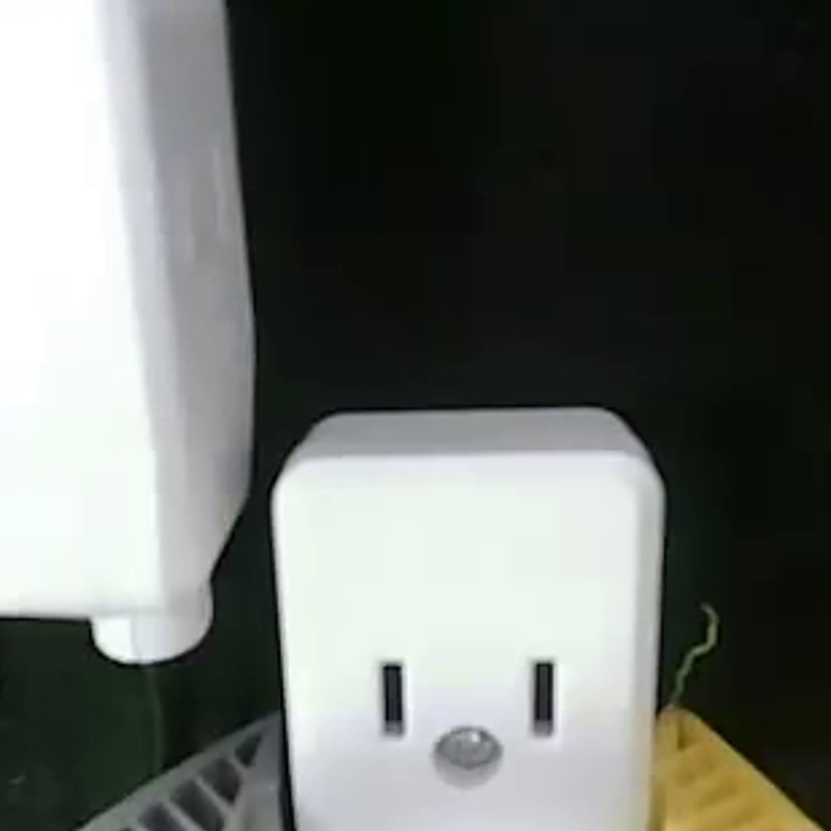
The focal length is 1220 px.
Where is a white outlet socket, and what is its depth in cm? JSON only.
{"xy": [465, 635], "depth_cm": 10.5}
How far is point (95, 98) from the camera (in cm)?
8.8
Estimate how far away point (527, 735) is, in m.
0.11
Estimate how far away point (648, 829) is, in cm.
11.3
